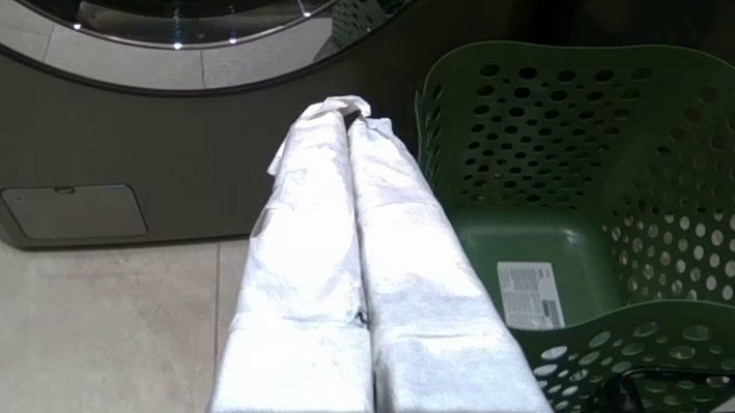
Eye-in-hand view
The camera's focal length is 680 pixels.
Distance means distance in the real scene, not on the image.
The straight-line distance between pixel column 469, row 203 and pixel column 210, row 90 is 39 cm.
Relative to the camera, pixel column 570, row 232 sits at a depth of 92 cm.
The direct distance between pixel column 35, row 284 and pixel column 674, row 222 works out to 78 cm.
From where the picture was taken, pixel column 35, row 284 is about 85 cm away.
